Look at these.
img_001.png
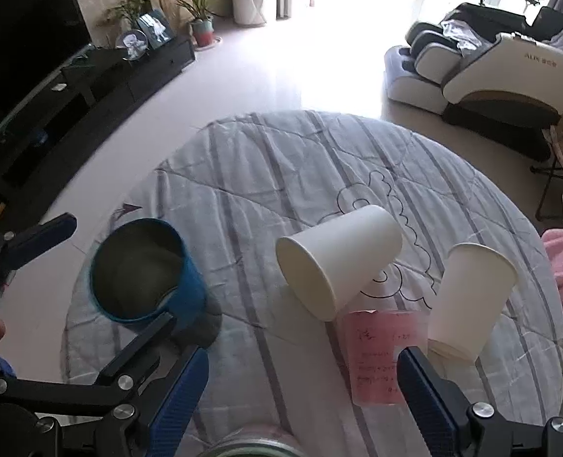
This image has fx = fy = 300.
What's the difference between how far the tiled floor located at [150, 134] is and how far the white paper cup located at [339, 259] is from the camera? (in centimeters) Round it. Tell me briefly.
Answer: Around 117 centimeters deeper.
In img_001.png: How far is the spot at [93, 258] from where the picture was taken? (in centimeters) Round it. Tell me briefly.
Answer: 15 centimeters.
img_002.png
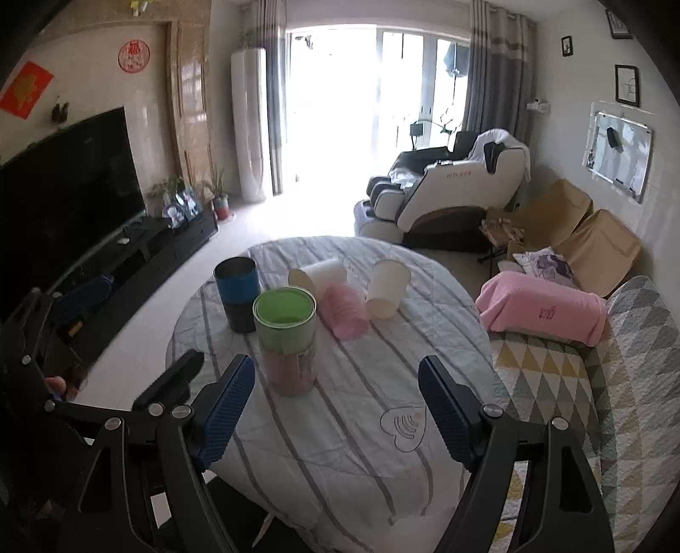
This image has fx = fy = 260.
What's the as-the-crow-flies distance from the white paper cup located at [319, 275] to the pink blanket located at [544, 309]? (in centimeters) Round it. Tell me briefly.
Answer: Roughly 84 centimeters in a straight line.
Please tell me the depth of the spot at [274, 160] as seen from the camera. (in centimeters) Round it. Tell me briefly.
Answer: Around 256 centimeters.
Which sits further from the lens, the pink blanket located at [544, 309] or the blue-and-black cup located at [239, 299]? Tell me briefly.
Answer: I'd go with the pink blanket.
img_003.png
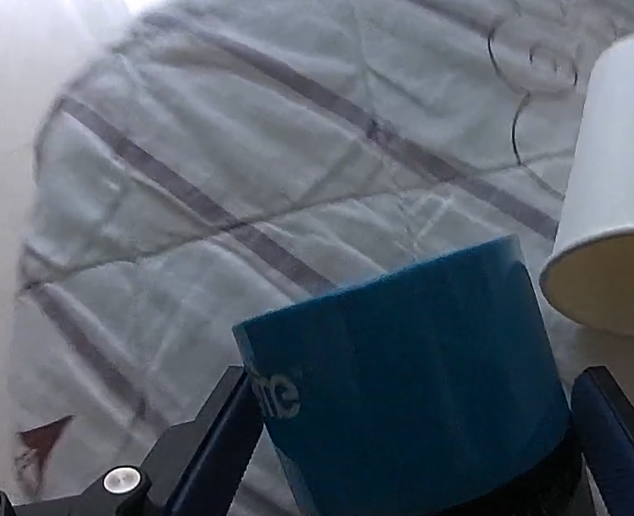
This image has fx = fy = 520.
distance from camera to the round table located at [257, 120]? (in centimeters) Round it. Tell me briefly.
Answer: 19 centimeters from the camera.
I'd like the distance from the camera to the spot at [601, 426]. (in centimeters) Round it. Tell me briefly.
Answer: Roughly 9 centimeters from the viewpoint.
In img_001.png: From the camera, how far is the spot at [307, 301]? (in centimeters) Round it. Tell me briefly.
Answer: Depth: 24 centimeters.
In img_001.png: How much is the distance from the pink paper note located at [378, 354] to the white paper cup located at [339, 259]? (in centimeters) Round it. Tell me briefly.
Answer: 7 centimeters
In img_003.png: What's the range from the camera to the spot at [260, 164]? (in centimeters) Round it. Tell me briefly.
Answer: I'd say 19 centimeters.
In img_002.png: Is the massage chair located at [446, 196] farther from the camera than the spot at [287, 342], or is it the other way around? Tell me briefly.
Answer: It's the massage chair located at [446, 196].
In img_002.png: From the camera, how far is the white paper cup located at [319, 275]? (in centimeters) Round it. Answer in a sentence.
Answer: The white paper cup located at [319, 275] sits about 42 centimeters away.
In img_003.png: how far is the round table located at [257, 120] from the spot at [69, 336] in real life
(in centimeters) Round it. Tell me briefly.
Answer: About 11 centimeters, straight-line.
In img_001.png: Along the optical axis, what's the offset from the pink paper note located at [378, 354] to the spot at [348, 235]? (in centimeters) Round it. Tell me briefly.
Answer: About 4 centimeters further away.
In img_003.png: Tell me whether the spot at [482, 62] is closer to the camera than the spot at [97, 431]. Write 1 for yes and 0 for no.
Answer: 0
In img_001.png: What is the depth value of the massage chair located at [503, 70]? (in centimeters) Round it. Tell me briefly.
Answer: It's roughly 98 centimeters from the lens.
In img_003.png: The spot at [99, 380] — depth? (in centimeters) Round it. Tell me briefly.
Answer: The camera is 17 centimeters from the spot at [99, 380].
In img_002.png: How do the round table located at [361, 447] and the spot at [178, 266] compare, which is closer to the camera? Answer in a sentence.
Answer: It looks like the round table located at [361, 447] is nearer.
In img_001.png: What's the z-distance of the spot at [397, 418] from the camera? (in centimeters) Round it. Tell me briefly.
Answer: About 20 centimeters.
